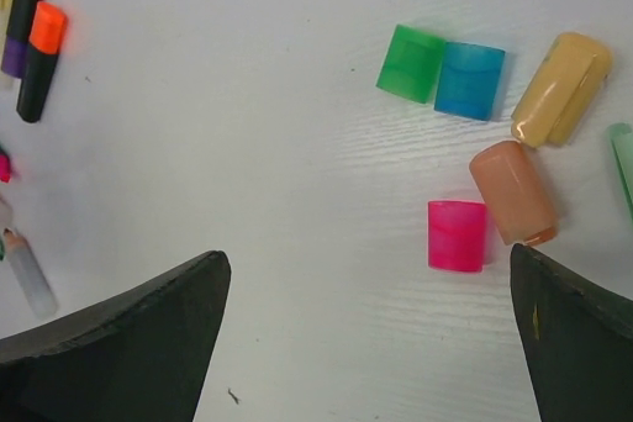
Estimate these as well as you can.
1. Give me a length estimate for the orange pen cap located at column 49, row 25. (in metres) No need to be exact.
0.04
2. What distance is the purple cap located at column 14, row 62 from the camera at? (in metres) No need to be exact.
0.41
